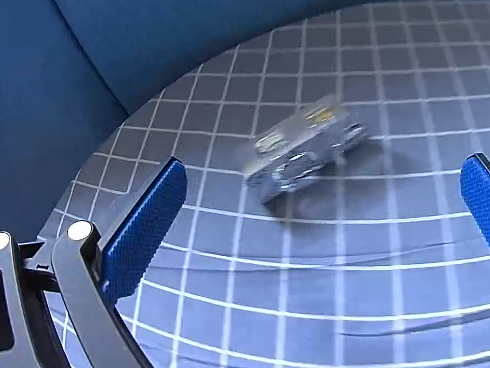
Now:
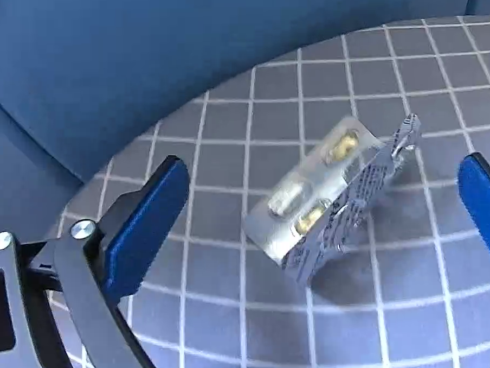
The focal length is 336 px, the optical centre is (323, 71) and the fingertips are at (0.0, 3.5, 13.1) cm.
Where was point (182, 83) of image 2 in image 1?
[210, 38]
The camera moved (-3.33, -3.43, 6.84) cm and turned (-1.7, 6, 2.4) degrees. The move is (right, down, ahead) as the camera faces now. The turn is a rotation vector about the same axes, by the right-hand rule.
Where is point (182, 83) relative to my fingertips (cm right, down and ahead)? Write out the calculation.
In image 1: (210, 38)
Lens distortion: small
Corrected for the turn = (210, 38) rotated by (1.7, -6, -2.4) degrees = (167, 32)
Disparity in y = 32 - 83 = -51 px
Pixels from centre = 32 - 71 = -39 px
Depth = (focal length × move down - pixels from centre × move ahead) / disparity = (336 × (-3.43) - (-39) × 6.84) / (-51) = (-1152.48 - (-266.76)) / (-51) = -885.72 / (-51) = 17.4 cm
Right of the camera ≈ -7.7 cm
Down from the camera ≈ 0.7 cm
From the fingertips = (right, down, depth) - fingertips = (-7.7, 0.7, 17.4) - (0.0, 3.5, 13.1) = (-7.7, -2.8, 4.3) cm
If I closed now, would that point be between the fingertips? no
